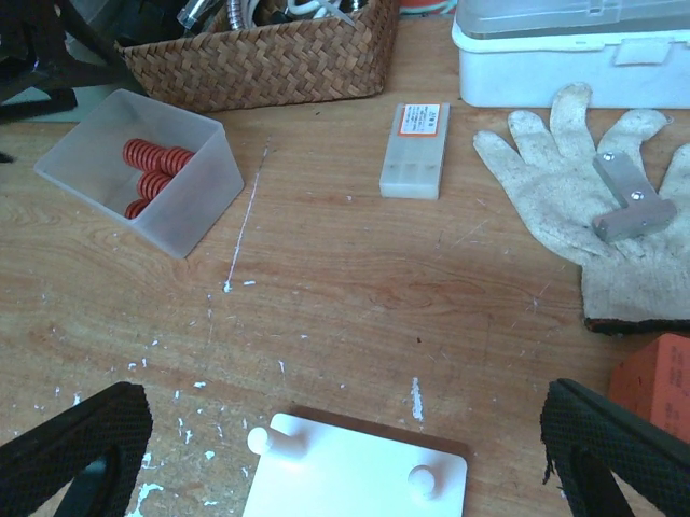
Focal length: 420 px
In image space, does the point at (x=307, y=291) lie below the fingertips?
No
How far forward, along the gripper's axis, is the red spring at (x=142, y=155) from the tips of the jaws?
Approximately 32.9 cm
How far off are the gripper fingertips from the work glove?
Approximately 26.1 cm
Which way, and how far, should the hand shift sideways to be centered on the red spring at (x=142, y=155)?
19.9 cm left
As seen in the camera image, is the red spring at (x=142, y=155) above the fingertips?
Yes
